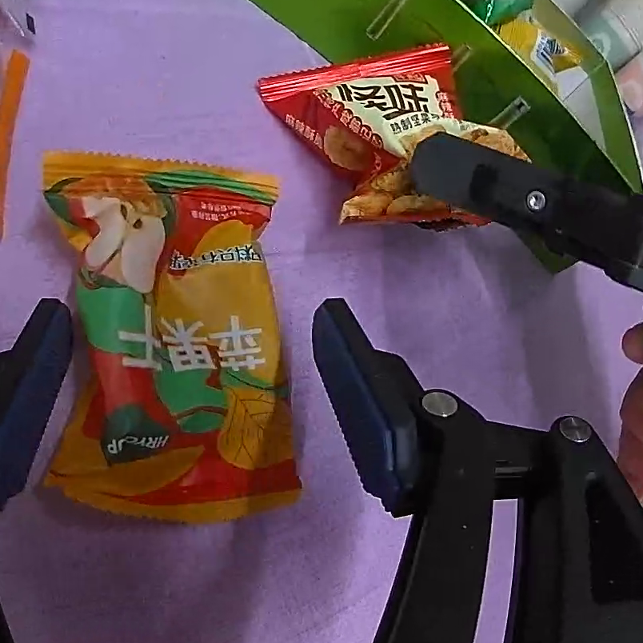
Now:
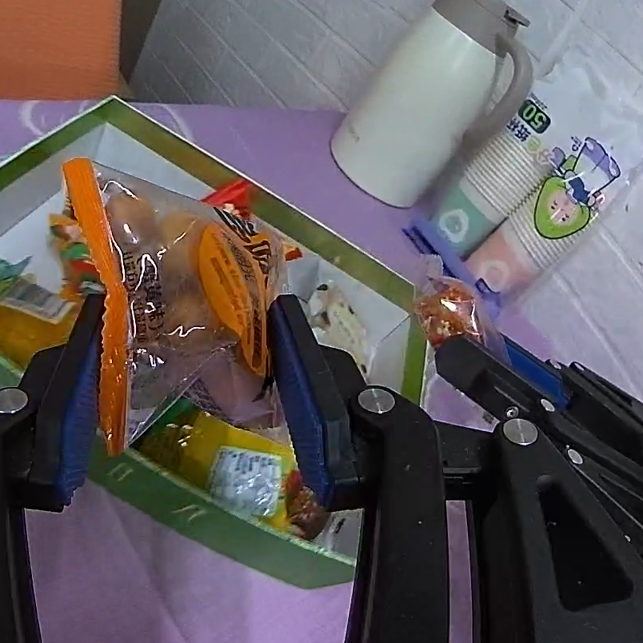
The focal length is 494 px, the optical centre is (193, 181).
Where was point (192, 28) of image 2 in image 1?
out of view
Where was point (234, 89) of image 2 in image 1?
out of view
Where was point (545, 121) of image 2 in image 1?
out of view
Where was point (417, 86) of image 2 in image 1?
out of view
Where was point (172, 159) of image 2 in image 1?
out of view
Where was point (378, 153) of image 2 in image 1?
out of view
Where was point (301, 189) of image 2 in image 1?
out of view
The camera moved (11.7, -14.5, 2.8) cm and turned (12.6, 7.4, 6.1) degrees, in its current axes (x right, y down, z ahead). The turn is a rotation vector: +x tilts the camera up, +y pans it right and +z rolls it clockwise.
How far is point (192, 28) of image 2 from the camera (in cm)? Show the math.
Same point in image 1: out of view, so can't triangulate
Depth by eye: about 100.0 cm
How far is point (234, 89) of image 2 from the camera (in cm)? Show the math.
Same point in image 1: out of view, so can't triangulate
Depth by eye: about 89.4 cm
